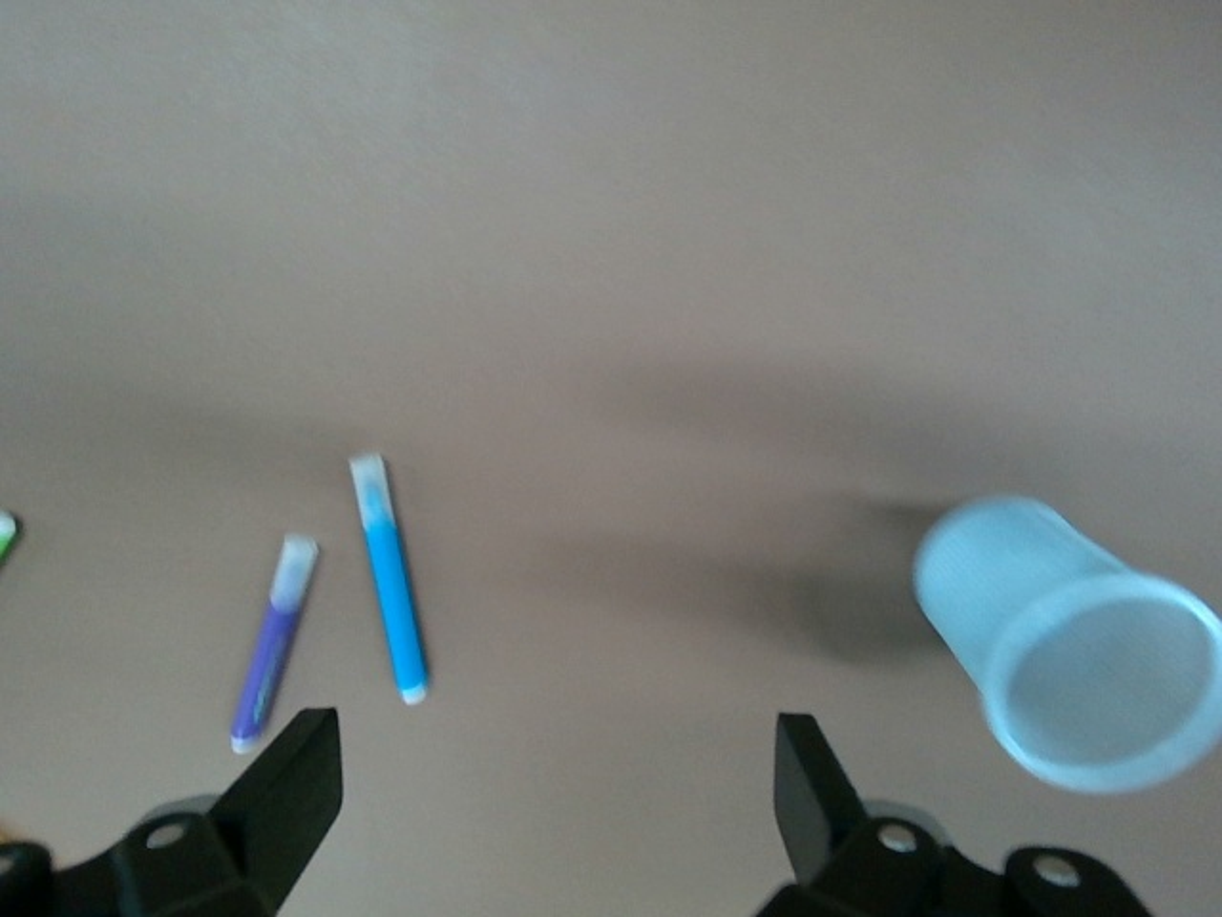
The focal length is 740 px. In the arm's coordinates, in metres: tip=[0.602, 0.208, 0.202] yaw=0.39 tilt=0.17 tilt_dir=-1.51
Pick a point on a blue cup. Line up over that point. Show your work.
Blue cup: pixel (1070, 644)
Where the gripper would land: (611, 471)
Offset right in the picture ≈ 0.220 m
Offset up in the picture ≈ -0.080 m
Picture right, in the arm's axes = (cos(yaw), sin(yaw)) = (cos(0.39), sin(0.39)) = (0.925, 0.380)
Picture up, in the arm's axes = (-sin(yaw), cos(yaw)) = (-0.380, 0.925)
Move = offset right · picture right + offset up · picture up = 0.220 · (0.925, 0.380) + (-0.080) · (-0.380, 0.925) = (0.234, 0.010) m
Target = tip + move = (0.602, 0.208) + (0.234, 0.010) = (0.836, 0.218) m
Distance to move = √(0.234² + 0.010²) = 0.234 m
Already lined up (within 0.02 m)? 0.234 ≥ 0.02, so no
